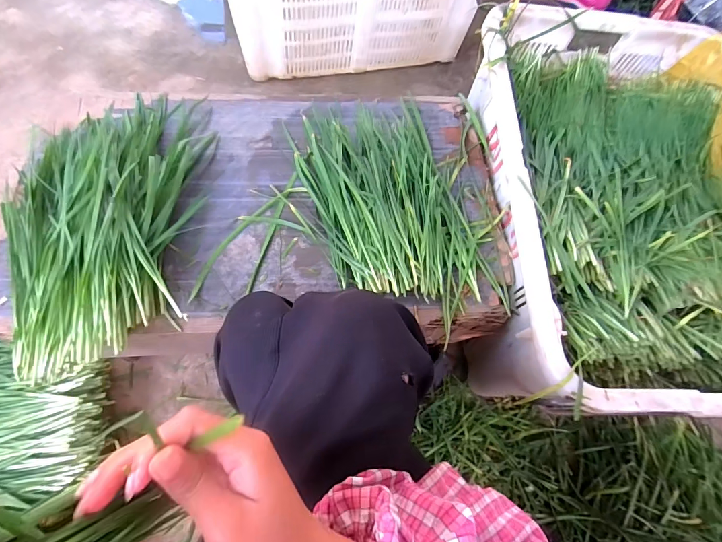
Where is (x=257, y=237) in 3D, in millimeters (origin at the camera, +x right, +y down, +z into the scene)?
(-151, -48, 556)

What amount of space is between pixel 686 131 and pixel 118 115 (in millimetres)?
991

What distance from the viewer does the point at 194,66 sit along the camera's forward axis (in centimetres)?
107.7

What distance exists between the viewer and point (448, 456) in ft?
2.312

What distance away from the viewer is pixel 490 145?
671 mm

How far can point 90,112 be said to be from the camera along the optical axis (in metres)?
0.625

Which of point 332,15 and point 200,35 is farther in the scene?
point 200,35

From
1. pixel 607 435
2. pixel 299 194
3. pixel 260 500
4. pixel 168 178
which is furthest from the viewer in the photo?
pixel 607 435

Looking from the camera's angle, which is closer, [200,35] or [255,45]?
[255,45]

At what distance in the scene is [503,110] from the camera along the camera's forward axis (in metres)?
0.615

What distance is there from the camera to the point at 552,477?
0.735 m

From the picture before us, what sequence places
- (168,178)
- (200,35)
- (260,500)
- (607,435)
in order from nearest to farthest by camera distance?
(260,500) < (168,178) < (607,435) < (200,35)

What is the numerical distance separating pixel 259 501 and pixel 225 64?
3.879 feet

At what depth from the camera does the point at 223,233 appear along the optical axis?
0.554 metres

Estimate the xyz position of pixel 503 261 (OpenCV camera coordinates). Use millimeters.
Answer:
(212, -13, 586)

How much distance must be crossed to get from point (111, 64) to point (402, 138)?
0.925 meters

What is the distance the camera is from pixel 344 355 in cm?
28.5

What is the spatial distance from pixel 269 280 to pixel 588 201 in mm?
490

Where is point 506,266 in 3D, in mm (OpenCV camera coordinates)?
(214, -6, 582)

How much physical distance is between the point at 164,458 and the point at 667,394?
20.76 inches

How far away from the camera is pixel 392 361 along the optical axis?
11.58 inches

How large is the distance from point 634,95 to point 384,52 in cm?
62.1

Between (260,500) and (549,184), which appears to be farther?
(549,184)
